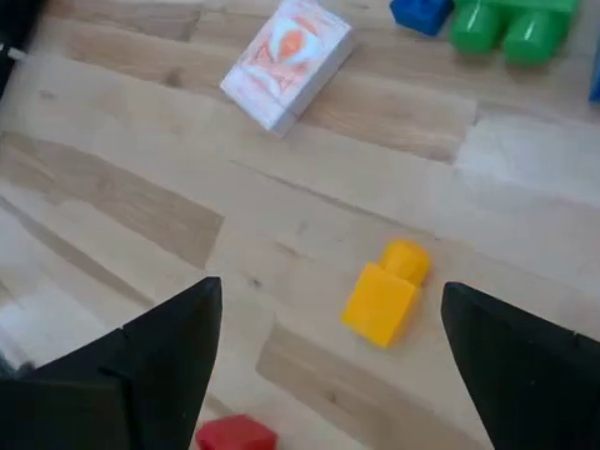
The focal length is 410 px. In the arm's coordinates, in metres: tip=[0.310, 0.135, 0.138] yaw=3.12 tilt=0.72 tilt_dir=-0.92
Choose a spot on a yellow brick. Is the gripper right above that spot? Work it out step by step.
Yellow brick: at (383, 300)
Spot straight below the gripper: (436, 298)
Gap right in the picture ≈ -0.023 m
Gap up in the picture ≈ 0.000 m
Picture right, in the arm's axes = (cos(yaw), sin(yaw)) = (cos(3.12), sin(3.12)) = (-1.000, 0.022)
Picture up, in the arm's axes = (-sin(yaw), cos(yaw)) = (-0.022, -1.000)
Move = gap right * picture right + gap up * picture up = -0.023 * (-1.000, 0.022) + 0.000 * (-0.022, -1.000) = (0.023, -0.001) m
Target = tip + move = (0.310, 0.135) + (0.023, -0.001) = (0.333, 0.134) m
Length of the move = sqrt(0.023^2 + (-0.001)^2) = 0.023 m
Lined up (within 0.02 m)? 0.023 >= 0.02, so no
